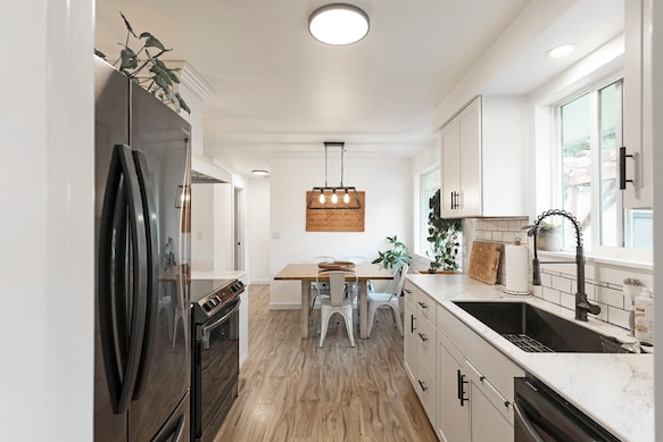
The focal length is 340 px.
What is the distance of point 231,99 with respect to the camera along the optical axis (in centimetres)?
296

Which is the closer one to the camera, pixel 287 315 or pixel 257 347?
pixel 257 347

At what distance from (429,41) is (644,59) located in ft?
3.99

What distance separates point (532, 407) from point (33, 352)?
1243mm

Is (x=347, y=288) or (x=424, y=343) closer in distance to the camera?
(x=424, y=343)

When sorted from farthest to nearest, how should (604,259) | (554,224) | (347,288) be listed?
1. (347,288)
2. (554,224)
3. (604,259)

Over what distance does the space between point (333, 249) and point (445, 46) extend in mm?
3889

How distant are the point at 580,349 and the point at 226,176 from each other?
259 cm

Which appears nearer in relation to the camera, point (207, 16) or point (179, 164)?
point (179, 164)

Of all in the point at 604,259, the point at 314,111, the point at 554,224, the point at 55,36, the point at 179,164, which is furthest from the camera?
the point at 314,111

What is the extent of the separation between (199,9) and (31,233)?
1.74 metres

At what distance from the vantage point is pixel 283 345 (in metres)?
3.86

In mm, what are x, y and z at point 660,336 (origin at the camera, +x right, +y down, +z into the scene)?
(345, 122, 348)

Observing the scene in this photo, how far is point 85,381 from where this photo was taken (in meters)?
0.48

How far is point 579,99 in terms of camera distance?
1985 mm

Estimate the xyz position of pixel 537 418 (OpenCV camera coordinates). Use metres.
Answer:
(0.63, 0.60, 1.02)

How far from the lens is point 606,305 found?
1.57 m

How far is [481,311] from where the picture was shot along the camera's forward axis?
6.65ft

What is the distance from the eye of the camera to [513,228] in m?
2.46

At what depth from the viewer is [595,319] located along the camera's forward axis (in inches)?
62.7

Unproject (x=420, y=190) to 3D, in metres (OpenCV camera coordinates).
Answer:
(1.45, -0.50, 5.44)

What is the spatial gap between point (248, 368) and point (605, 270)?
116 inches

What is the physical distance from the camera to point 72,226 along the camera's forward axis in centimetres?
45
